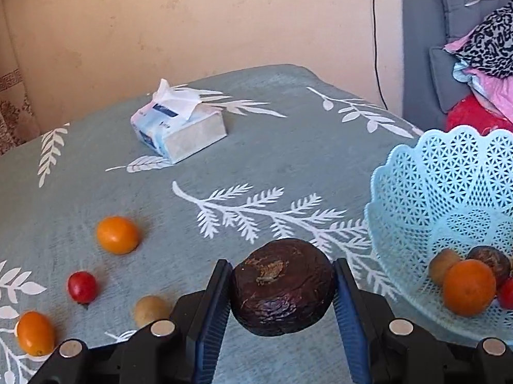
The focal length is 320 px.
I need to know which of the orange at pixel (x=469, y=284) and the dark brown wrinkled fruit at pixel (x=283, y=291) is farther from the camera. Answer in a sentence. When the orange at pixel (x=469, y=284) and the dark brown wrinkled fruit at pixel (x=283, y=291) are compared by camera distance, the farther is the orange.
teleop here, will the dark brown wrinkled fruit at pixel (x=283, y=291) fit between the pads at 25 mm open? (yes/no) No
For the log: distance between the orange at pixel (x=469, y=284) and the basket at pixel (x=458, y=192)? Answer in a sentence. distance from the orange at pixel (x=469, y=284) to the basket at pixel (x=458, y=192) is roughly 13 cm
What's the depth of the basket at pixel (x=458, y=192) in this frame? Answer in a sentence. The basket at pixel (x=458, y=192) appears at a camera distance of 28 cm.
